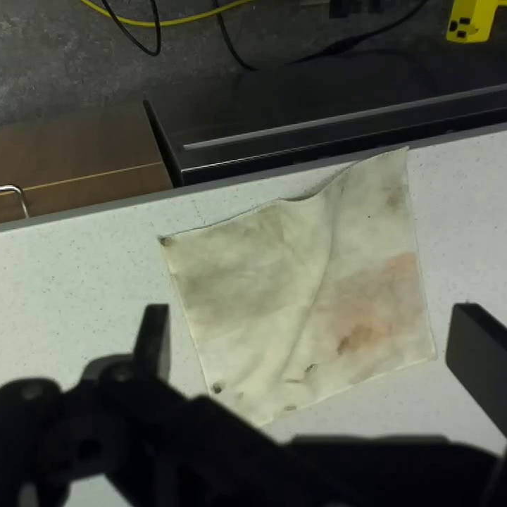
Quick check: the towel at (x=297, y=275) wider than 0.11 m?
yep
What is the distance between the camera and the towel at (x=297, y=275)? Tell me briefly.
The camera sees the towel at (x=297, y=275) at a depth of 22.9 in.
